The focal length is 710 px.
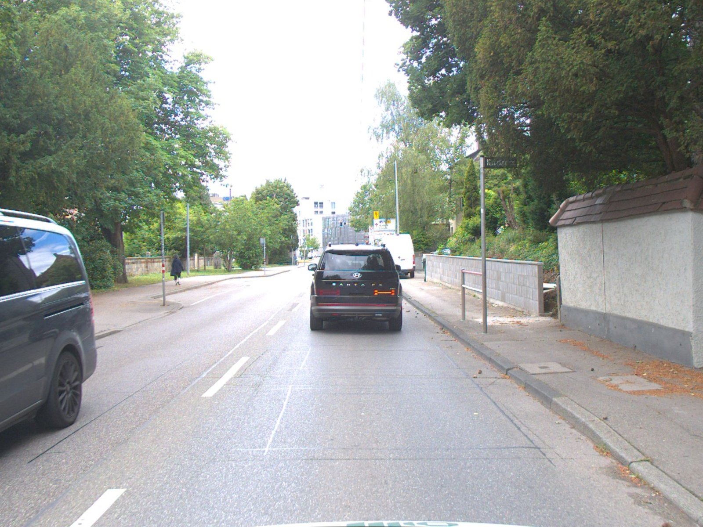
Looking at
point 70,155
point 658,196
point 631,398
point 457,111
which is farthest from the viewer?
point 70,155

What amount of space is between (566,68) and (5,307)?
18.6 feet

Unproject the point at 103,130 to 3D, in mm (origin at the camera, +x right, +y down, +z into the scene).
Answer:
(-7710, -3947, 22193)

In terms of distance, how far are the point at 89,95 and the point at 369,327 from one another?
43.7 feet

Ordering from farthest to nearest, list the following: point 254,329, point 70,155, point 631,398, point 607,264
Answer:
point 70,155 > point 254,329 > point 607,264 > point 631,398

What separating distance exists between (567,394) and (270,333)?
23.4 feet

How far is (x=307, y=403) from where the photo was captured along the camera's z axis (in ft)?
23.0

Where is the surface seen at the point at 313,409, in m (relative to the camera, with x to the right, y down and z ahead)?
(-0.36, 1.32, 6.73)

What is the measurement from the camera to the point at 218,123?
136 feet

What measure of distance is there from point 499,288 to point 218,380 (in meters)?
12.7

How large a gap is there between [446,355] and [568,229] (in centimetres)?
391

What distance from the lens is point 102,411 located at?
685 cm

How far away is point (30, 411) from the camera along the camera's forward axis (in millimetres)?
5850

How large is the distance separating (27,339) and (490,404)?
13.8ft

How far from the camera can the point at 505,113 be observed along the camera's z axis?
29.9 feet

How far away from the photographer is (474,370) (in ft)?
29.3

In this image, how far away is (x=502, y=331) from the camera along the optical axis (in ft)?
40.3

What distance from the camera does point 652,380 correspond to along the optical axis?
737cm

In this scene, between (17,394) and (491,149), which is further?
(491,149)

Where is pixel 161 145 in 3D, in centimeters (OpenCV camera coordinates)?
(-1028, -609, 3853)

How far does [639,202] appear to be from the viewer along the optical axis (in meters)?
9.68

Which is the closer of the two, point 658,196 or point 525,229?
point 658,196

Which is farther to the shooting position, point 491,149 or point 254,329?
point 254,329
